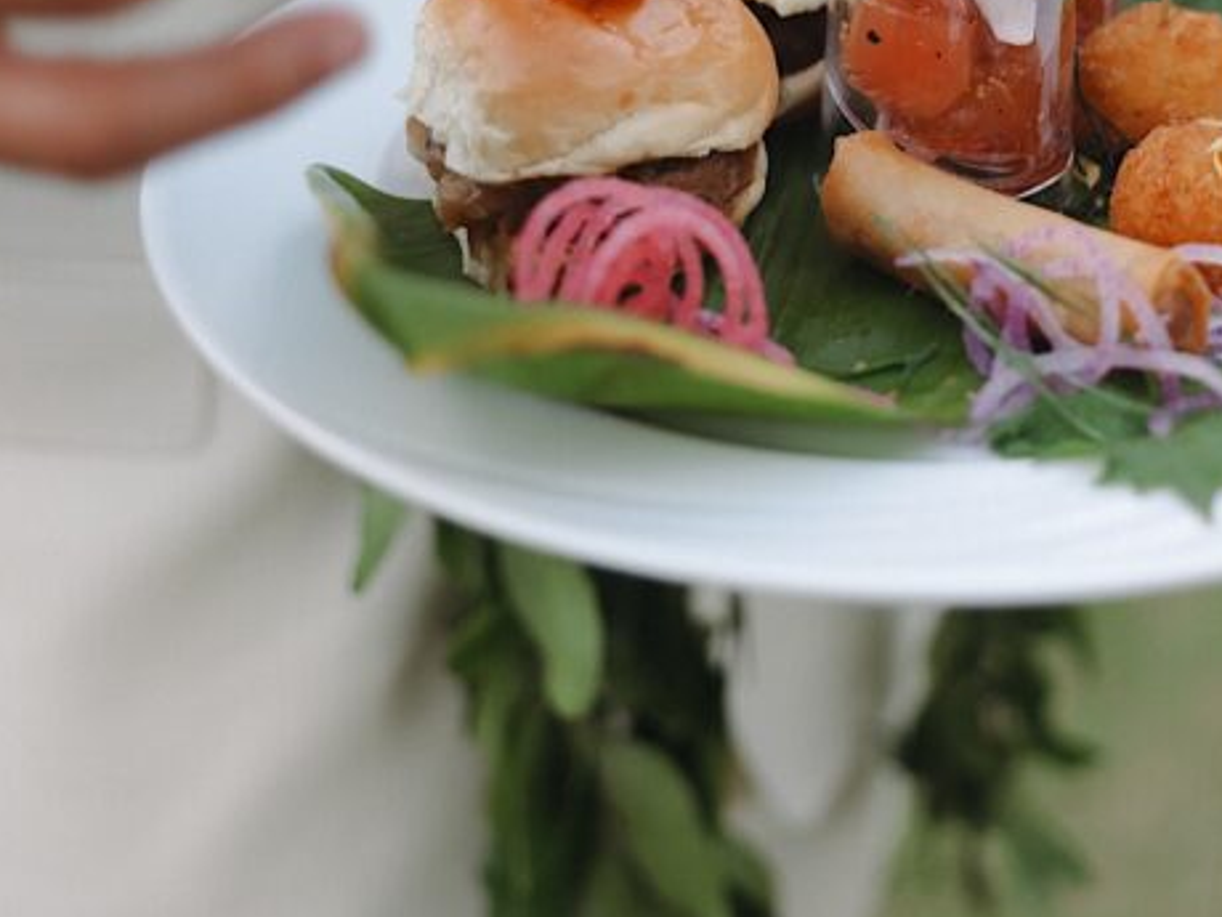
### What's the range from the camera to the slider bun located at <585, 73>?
The camera is 59.4 centimeters from the slider bun located at <585, 73>.

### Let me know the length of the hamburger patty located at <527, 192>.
around 5.3 centimeters

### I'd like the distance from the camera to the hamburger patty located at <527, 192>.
I'd say 60.0 centimeters.

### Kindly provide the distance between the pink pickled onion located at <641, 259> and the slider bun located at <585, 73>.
I'd say 3.5 centimeters.

